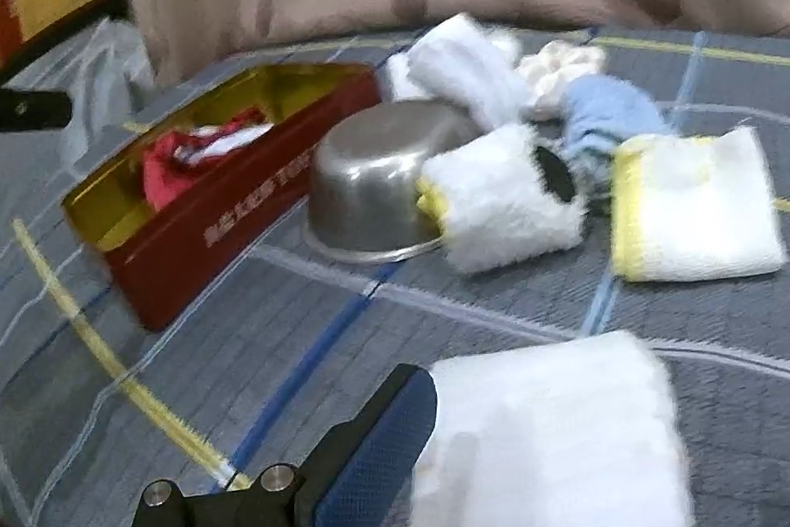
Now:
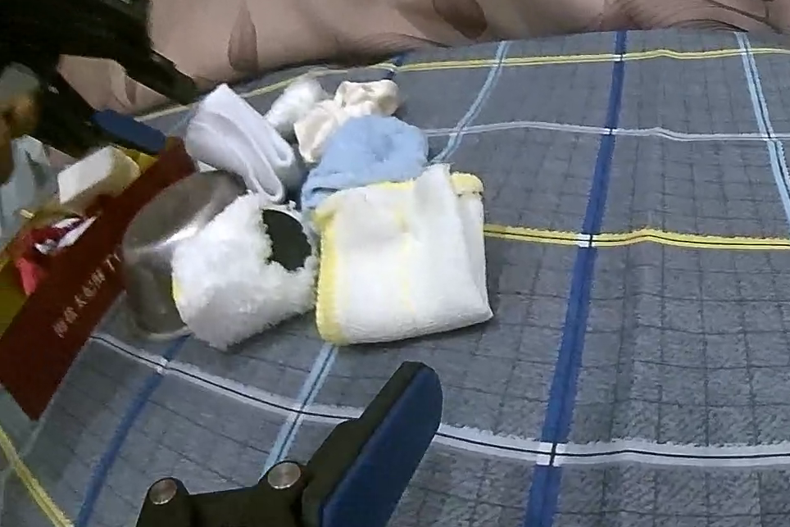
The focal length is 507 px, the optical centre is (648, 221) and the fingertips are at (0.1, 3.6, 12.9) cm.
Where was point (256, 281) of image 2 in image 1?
[537, 207]
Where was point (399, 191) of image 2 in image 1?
[700, 146]
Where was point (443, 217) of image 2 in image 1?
[750, 175]
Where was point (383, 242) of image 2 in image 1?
[689, 187]
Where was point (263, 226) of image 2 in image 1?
[535, 157]
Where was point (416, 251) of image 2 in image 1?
[720, 200]
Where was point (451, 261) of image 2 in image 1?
[757, 215]
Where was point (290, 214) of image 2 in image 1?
[553, 151]
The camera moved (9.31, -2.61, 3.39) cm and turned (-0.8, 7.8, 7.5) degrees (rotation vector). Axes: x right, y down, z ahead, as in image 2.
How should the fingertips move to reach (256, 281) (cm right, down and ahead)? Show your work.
Same point in image 1: (537, 207)
Lens distortion: too large to triangulate
Depth ≈ 16.8 cm
Right of the camera ≈ -16.8 cm
Down from the camera ≈ 2.6 cm
From the fingertips = (right, down, depth) − fingertips = (-16.8, 2.6, 16.8) − (0.1, 3.6, 12.9) = (-16.9, -1.0, 3.9) cm
Would the fingertips close on that exact spot? no
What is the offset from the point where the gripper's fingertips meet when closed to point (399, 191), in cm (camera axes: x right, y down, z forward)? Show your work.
Same point in image 1: (700, 146)
Lens distortion: too large to triangulate
Depth ≈ 19.6 cm
Right of the camera ≈ -10.5 cm
Down from the camera ≈ -1.3 cm
From the fingertips = (right, down, depth) − fingertips = (-10.5, -1.3, 19.6) − (0.1, 3.6, 12.9) = (-10.6, -4.9, 6.7) cm
Would the fingertips close on that exact spot? no
